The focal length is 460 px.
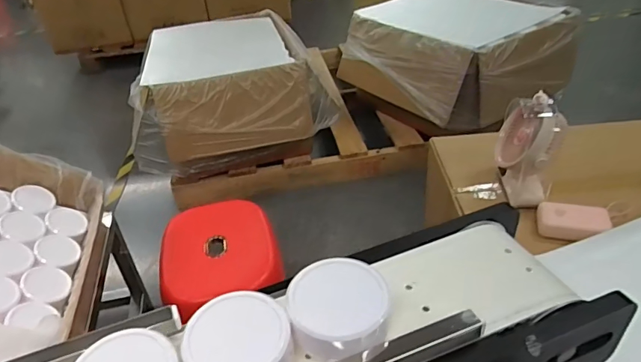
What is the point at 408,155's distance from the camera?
1.51 m

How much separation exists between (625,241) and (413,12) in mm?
1175

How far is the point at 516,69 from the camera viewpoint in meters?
1.38

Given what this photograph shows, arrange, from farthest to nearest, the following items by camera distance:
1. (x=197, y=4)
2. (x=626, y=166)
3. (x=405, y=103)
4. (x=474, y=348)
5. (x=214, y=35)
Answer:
(x=197, y=4) > (x=214, y=35) > (x=405, y=103) > (x=626, y=166) > (x=474, y=348)

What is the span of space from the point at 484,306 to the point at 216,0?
2.47m

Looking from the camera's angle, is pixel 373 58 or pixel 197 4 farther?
pixel 197 4

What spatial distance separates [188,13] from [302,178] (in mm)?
1508

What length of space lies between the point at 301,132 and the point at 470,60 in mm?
512

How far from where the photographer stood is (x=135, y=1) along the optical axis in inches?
94.16

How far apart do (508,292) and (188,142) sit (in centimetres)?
109.8

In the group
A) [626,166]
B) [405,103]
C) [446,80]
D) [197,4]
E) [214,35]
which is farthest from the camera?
[197,4]

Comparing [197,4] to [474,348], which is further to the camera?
[197,4]

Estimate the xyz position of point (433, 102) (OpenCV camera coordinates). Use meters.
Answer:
(0.336, -0.235, 1.398)

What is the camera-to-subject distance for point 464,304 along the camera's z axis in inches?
14.40

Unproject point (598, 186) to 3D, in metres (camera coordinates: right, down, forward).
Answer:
(0.597, 0.013, 1.024)

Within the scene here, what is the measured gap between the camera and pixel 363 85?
1.65 meters

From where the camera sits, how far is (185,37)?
5.435 ft

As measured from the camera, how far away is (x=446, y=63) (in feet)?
4.39

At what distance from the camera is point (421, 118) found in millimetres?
1496

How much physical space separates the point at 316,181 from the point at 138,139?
1.821ft

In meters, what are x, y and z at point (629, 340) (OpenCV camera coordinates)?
(0.374, 0.194, 0.576)

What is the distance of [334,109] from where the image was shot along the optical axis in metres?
1.47
